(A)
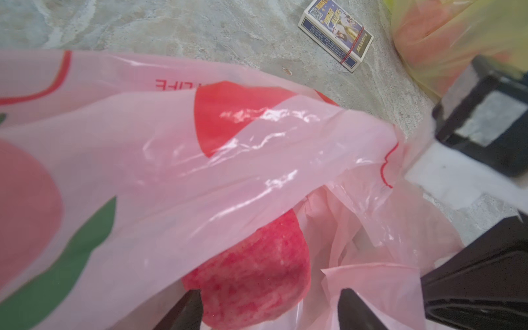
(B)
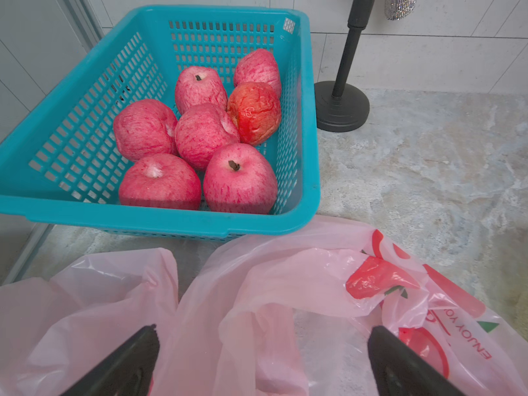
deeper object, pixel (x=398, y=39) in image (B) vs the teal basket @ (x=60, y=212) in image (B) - pixel (x=398, y=39) in image (B)
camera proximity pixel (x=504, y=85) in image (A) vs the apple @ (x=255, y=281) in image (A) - pixel (x=504, y=85) in image (A)
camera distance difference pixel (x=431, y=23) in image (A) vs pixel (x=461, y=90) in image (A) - 20 cm
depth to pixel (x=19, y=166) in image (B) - 19 cm
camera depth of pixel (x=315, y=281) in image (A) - 17 cm
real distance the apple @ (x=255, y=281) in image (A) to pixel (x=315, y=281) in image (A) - 7 cm
